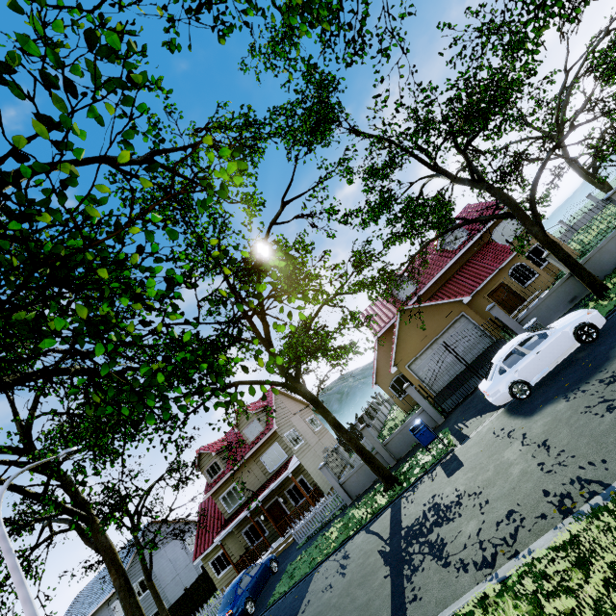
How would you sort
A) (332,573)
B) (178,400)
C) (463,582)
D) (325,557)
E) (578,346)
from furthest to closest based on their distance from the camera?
(325,557), (332,573), (578,346), (463,582), (178,400)

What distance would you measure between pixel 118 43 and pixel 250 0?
12.7 feet

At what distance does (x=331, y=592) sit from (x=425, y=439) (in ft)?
20.1

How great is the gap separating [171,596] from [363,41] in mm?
44610

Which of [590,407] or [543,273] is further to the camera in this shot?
[543,273]

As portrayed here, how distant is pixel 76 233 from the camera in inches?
123

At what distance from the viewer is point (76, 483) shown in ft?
24.7

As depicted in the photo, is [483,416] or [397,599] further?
[483,416]

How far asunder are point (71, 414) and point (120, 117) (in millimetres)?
25399

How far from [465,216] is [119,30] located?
30.7 m

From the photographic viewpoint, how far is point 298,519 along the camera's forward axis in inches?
877

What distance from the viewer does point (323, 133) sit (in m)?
14.8

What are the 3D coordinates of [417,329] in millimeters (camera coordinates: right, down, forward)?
(7360, 1459, 20750)

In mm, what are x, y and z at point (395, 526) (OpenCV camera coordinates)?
(2914, 7326, 10305)

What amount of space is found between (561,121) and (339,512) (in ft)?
142

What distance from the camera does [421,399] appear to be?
53.1 ft

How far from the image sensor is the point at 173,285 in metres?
3.40

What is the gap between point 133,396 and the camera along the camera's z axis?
336 centimetres

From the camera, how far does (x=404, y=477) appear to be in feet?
44.3

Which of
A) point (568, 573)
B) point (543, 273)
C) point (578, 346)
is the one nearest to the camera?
point (568, 573)

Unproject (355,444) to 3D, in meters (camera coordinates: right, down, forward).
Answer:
(2.21, 6.33, 14.30)

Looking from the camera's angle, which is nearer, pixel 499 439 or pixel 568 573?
pixel 568 573

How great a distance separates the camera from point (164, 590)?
30.5 metres
